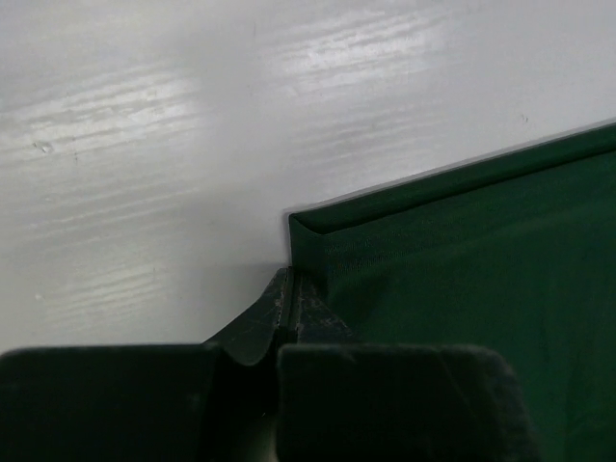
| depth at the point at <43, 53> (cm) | 11.2 |
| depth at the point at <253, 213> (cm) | 13.9 |
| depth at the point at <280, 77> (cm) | 12.6 |
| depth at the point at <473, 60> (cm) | 13.7 |
